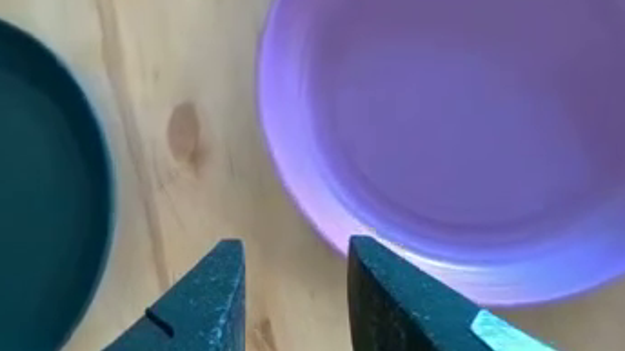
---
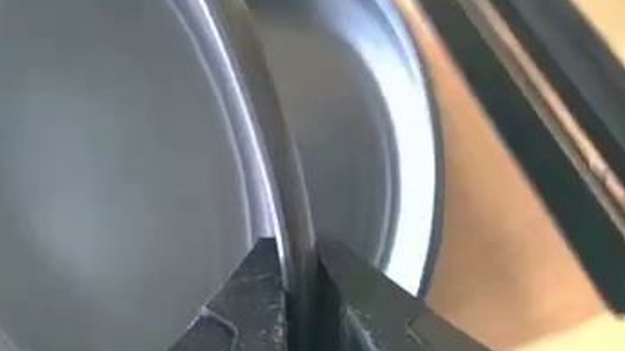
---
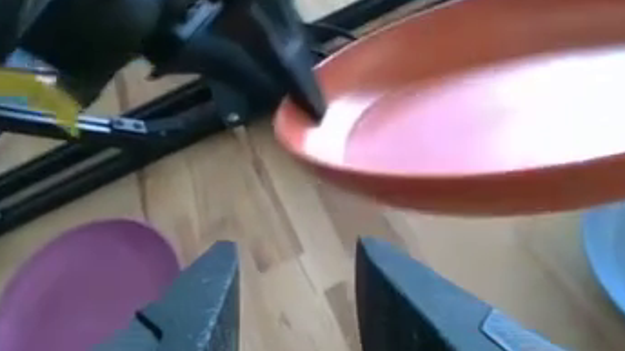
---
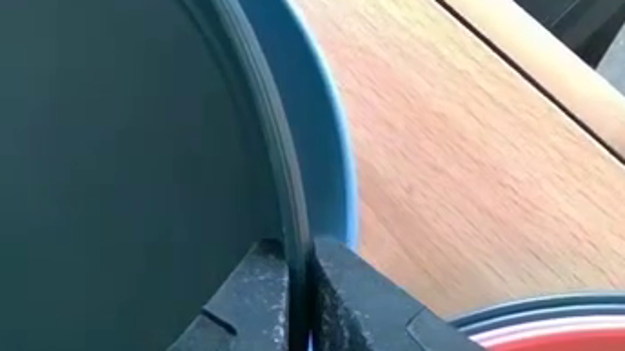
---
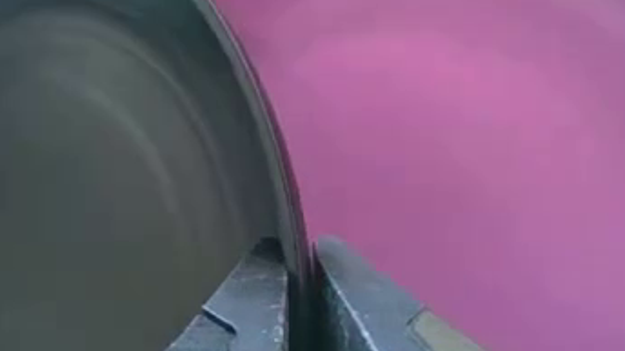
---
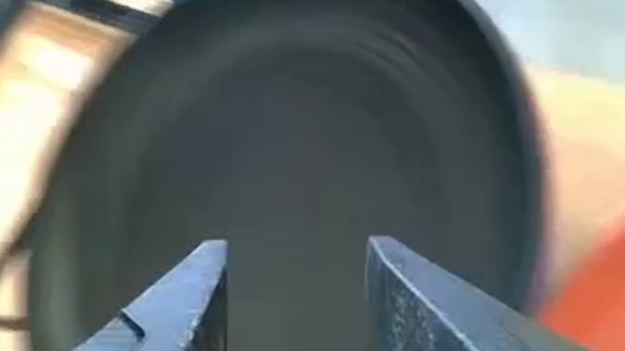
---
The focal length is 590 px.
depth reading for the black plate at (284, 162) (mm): 211
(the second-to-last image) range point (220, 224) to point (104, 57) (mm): 55
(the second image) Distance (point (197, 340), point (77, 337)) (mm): 112
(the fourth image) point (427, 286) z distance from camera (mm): 181
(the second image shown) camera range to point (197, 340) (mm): 66
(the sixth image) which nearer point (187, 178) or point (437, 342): point (437, 342)
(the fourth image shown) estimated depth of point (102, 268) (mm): 138
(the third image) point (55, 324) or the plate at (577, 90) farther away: point (55, 324)
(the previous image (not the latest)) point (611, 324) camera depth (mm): 165
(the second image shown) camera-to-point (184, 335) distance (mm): 67
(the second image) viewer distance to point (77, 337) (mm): 160
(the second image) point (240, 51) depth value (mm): 83
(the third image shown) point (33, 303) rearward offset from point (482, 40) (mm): 236
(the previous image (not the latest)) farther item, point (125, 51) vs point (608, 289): point (608, 289)
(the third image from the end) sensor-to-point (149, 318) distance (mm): 135
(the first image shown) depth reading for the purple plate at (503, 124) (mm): 284
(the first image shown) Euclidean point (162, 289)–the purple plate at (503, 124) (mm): 181
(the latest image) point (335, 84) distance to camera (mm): 205
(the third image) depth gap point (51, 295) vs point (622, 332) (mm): 122
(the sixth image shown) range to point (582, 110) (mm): 215
